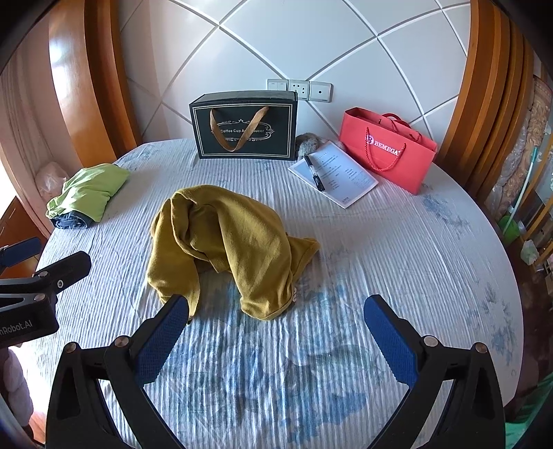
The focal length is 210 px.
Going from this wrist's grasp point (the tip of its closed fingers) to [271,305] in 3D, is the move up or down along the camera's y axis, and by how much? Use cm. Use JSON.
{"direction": "down", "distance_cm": 6.7}

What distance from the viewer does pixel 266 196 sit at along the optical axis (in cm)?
47.7

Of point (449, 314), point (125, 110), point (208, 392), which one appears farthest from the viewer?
point (125, 110)

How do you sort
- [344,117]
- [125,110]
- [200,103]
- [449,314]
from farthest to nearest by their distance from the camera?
[125,110] → [344,117] → [200,103] → [449,314]

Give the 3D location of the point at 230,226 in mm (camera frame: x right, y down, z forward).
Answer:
(-60, -11, 284)

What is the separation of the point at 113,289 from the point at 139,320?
0.321ft

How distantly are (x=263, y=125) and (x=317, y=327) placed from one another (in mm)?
476

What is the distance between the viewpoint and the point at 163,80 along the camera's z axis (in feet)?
2.116

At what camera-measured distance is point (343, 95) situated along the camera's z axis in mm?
705

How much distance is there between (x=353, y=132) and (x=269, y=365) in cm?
58.0

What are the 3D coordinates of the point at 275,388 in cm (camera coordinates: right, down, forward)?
(0.0, 21.2, 23.8)

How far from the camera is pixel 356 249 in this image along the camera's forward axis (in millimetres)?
386

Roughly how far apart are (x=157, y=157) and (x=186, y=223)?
0.512 m

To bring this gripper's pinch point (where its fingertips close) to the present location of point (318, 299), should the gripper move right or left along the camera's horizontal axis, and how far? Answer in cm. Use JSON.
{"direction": "right", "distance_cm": 6.8}

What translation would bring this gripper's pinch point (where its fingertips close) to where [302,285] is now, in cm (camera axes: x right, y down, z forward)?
(4.4, 4.7, 20.9)

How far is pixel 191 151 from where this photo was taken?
628 mm

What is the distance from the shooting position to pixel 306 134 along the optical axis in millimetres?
556

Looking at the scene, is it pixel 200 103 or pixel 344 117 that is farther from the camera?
pixel 344 117

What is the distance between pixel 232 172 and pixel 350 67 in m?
0.644

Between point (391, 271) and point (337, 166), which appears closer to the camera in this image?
point (391, 271)

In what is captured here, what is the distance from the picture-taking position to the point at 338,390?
232 mm

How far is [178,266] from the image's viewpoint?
30.7 cm

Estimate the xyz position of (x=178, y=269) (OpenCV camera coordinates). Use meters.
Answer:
(-0.150, 0.055, 0.306)

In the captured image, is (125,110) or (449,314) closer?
(449,314)

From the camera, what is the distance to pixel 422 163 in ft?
1.414

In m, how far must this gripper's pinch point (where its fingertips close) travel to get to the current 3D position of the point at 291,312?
0.200

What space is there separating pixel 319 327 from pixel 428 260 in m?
0.286
